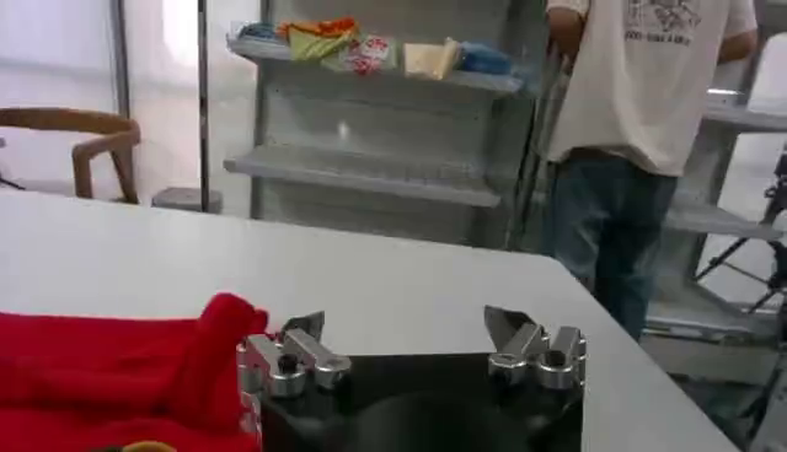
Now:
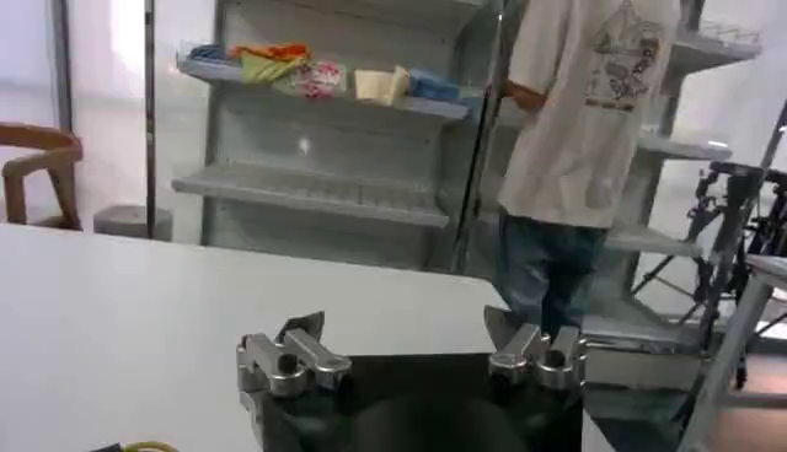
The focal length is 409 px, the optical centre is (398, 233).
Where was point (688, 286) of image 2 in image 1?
[761, 273]
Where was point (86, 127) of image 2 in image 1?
[143, 111]
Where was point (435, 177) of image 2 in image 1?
[486, 156]
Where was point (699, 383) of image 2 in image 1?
[775, 378]
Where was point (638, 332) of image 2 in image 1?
[703, 319]
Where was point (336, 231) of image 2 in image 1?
[382, 212]
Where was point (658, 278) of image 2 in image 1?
[726, 263]
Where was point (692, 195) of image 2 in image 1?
[771, 173]
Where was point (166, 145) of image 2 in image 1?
[219, 126]
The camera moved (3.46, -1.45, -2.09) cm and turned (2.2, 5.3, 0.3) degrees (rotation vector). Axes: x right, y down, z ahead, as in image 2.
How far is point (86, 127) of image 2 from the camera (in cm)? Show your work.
In image 1: (143, 111)
Lens distortion: small
With the camera's turn undone = (143, 111) rotated by (-2.2, -5.3, -0.3) degrees = (90, 122)
Disparity in y = 122 - 127 = -5 px, too small to triangulate
Estimated depth ≈ 177.7 cm
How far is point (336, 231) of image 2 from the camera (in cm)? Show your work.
In image 1: (382, 212)
Lens distortion: small
With the camera's turn undone = (382, 212) rotated by (-2.2, -5.3, -0.3) degrees = (344, 228)
Disparity in x = 344 - 336 = 8 px, too small to triangulate
Estimated depth ≈ 170.7 cm
